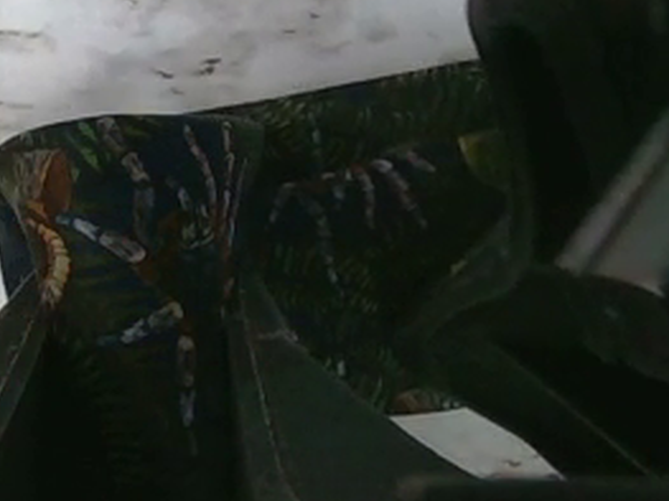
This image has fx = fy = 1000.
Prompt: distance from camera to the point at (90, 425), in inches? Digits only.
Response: 4.4

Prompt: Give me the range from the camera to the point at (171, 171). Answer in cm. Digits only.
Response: 11.4

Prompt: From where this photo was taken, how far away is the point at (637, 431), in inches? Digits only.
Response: 5.3

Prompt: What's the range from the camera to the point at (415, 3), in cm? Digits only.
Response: 18.2

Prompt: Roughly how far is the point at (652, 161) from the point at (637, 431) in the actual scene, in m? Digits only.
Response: 0.077

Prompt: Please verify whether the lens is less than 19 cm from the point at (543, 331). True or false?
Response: True

